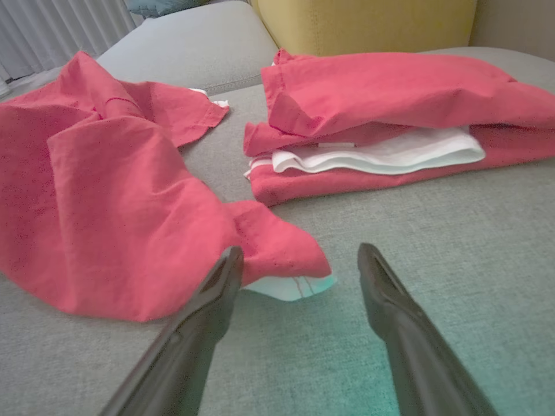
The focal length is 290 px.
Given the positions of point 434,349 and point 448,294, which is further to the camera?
point 448,294

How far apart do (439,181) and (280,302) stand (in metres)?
0.124

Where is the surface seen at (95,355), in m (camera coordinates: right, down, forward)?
(-0.089, 0.072, 0.137)

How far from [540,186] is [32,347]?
29.7 centimetres

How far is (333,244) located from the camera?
15.6 centimetres

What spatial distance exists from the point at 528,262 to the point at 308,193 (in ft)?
0.392

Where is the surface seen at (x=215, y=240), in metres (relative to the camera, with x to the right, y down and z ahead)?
(-0.026, 0.014, 0.120)

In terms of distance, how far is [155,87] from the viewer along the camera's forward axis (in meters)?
0.304

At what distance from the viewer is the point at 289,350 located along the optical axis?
0.123 meters

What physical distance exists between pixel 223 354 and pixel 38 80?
3807mm

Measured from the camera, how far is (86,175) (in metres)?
0.153

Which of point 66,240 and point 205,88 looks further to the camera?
point 205,88

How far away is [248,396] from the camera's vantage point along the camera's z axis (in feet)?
0.373

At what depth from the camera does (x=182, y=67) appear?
23.44 inches

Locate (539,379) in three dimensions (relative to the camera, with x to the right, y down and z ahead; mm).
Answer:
(102, 66, 96)

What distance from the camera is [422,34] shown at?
0.477 metres

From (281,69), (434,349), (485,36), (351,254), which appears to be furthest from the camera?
(485,36)

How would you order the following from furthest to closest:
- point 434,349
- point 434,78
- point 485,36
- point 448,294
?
1. point 485,36
2. point 434,78
3. point 448,294
4. point 434,349

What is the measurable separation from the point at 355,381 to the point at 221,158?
7.26 inches

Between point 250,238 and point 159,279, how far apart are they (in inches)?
1.80

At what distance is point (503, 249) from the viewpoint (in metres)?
0.135

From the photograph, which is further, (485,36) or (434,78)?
(485,36)

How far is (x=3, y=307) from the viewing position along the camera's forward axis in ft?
0.553
